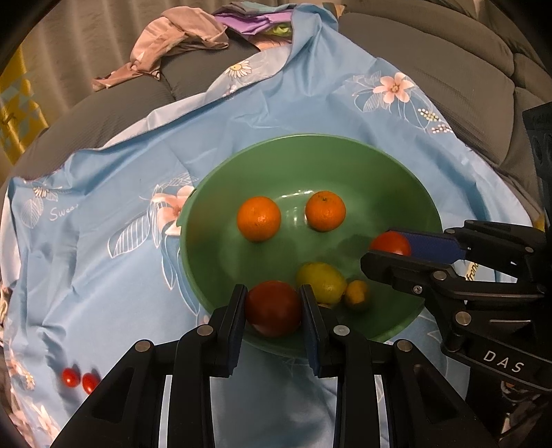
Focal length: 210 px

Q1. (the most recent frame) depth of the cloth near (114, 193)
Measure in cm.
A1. 32.0 centimetres.

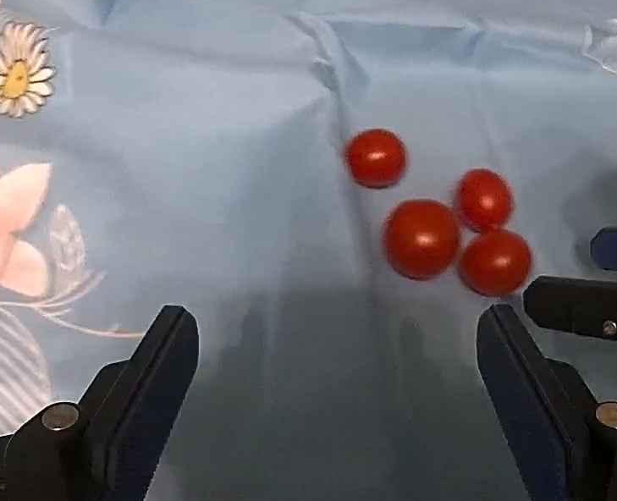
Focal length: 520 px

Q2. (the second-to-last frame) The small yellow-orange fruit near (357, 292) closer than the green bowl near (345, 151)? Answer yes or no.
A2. Yes.

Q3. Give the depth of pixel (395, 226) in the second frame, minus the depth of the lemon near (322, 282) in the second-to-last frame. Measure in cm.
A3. 3.8 centimetres.

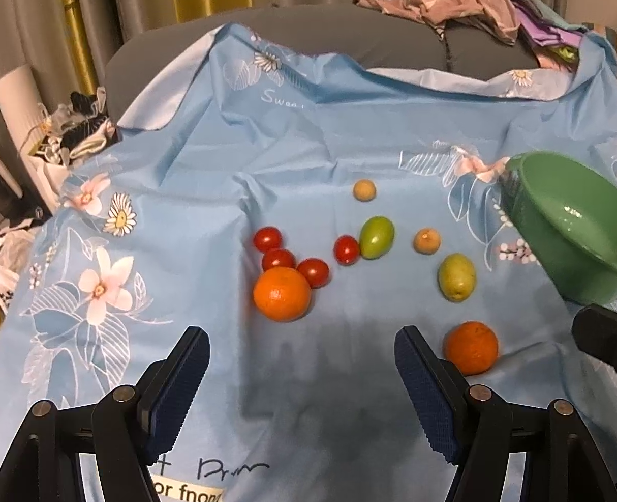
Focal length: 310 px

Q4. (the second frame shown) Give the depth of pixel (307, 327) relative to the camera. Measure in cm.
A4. 19.0 centimetres.

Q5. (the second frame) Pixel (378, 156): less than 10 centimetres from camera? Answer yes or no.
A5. No.

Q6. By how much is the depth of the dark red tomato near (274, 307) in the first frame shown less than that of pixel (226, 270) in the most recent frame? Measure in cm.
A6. 17.2 centimetres.

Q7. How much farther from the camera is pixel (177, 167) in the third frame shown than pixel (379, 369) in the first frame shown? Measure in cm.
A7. 35.9 centimetres.

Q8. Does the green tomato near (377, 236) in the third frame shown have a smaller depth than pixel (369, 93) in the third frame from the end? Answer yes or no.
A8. Yes.

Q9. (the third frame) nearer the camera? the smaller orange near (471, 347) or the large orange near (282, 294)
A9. The smaller orange.

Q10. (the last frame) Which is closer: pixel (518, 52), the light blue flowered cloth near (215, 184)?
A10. The light blue flowered cloth near (215, 184).

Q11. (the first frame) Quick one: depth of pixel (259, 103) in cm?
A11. 39.5 centimetres.

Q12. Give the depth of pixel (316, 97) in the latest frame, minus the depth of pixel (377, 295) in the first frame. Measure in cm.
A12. 40.6 centimetres.

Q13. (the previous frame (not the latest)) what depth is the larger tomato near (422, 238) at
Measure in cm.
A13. 19.6 centimetres.

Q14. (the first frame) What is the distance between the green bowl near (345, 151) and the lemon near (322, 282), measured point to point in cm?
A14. 13.8 centimetres.

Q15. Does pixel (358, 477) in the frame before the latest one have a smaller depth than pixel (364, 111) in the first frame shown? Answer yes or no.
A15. Yes.

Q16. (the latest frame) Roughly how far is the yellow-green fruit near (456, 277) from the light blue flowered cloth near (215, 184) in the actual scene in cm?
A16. 27.5 centimetres.

